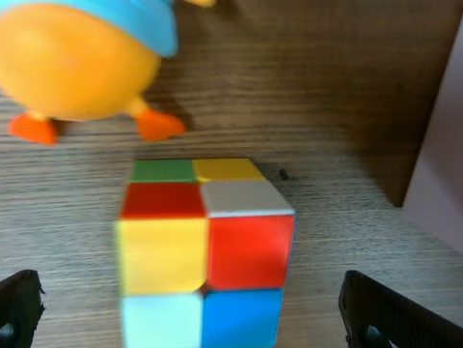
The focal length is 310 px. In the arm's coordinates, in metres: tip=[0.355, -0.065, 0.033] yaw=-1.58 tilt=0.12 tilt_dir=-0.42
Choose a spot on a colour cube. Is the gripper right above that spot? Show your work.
Colour cube: pixel (205, 228)
Where the gripper would land: (189, 285)
Gap right in the picture: about 0.004 m
Gap up in the picture: about 0.021 m
Picture right, in the arm's axes = (cos(yaw), sin(yaw)) = (cos(-1.58), sin(-1.58)) = (-0.009, -1.000)
Picture up, in the arm's axes = (-sin(yaw), cos(yaw)) = (1.000, -0.009)
Move = gap right * picture right + gap up * picture up = 0.004 * (-0.009, -1.000) + 0.021 * (1.000, -0.009) = (0.021, -0.004) m
Target = tip + move = (0.355, -0.065) + (0.021, -0.004) = (0.376, -0.069) m
Length of the move = sqrt(0.021^2 + (-0.004)^2) = 0.021 m
Lined up (within 0.02 m)? 0.021 >= 0.02, so no
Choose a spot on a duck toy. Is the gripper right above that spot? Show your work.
Duck toy: pixel (68, 53)
Where the gripper would land: (189, 285)
Gap right in the picture: about -0.029 m
Gap up in the picture: about 0.066 m
Picture right, in the arm's axes = (cos(yaw), sin(yaw)) = (cos(-1.58), sin(-1.58)) = (-0.009, -1.000)
Picture up, in the arm's axes = (-sin(yaw), cos(yaw)) = (1.000, -0.009)
Move = gap right * picture right + gap up * picture up = -0.029 * (-0.009, -1.000) + 0.066 * (1.000, -0.009) = (0.066, 0.028) m
Target = tip + move = (0.355, -0.065) + (0.066, 0.028) = (0.421, -0.037) m
Length of the move = sqrt(0.066^2 + 0.028^2) = 0.072 m
Lined up (within 0.02 m)? 0.072 >= 0.02, so no
